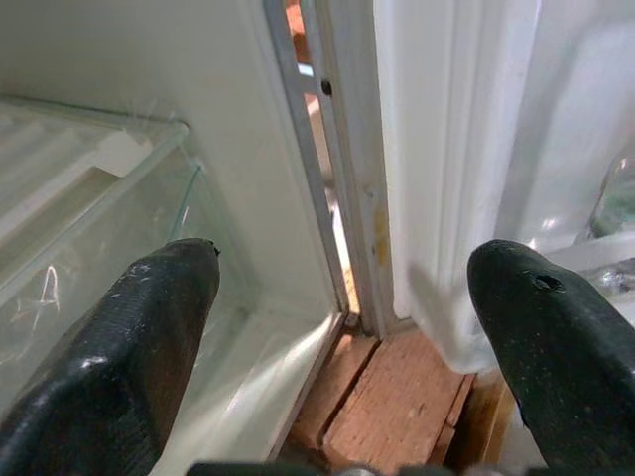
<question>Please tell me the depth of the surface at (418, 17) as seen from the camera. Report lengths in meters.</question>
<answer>0.162 meters</answer>
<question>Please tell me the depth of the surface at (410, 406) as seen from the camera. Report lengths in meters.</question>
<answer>0.397 meters</answer>
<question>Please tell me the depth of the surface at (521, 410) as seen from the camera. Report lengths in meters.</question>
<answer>0.082 meters</answer>
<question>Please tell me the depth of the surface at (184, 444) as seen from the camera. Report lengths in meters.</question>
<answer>0.344 meters</answer>
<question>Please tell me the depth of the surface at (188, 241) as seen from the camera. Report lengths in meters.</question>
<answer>0.095 meters</answer>
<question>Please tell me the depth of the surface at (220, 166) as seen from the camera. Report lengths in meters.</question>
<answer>0.302 meters</answer>
